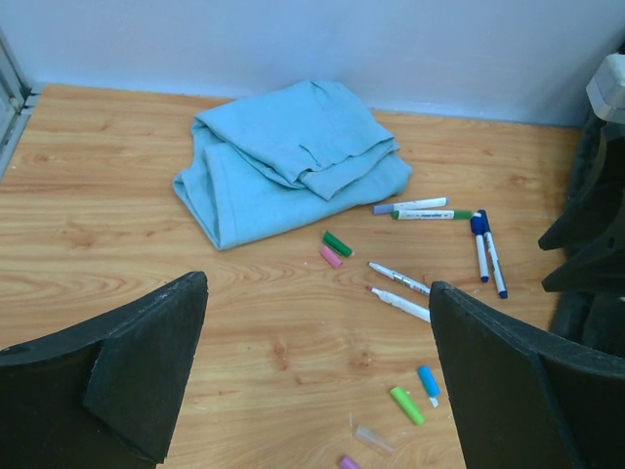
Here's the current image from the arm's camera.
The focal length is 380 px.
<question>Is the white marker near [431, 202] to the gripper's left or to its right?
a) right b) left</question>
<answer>a</answer>
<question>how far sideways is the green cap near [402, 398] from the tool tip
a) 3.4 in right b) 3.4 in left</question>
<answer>a</answer>
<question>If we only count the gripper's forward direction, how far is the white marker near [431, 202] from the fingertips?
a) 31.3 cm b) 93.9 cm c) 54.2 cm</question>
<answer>a</answer>
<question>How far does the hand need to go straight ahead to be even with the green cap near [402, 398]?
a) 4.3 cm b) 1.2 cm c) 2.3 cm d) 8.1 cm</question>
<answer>a</answer>
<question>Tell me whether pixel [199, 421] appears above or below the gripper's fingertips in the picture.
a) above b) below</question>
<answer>b</answer>
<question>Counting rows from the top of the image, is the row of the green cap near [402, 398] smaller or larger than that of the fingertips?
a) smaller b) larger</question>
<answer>b</answer>
